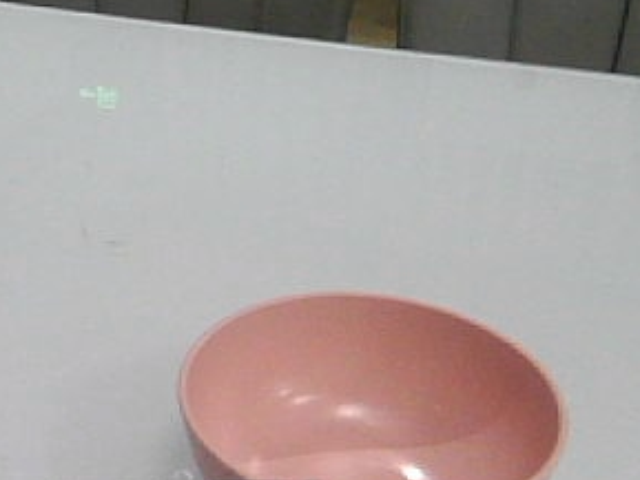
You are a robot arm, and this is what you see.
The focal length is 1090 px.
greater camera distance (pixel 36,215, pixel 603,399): pixel 36,215
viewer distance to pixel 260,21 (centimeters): 139.8
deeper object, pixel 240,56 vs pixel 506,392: pixel 240,56
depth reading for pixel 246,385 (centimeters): 43.1
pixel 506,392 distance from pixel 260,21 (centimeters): 103.7
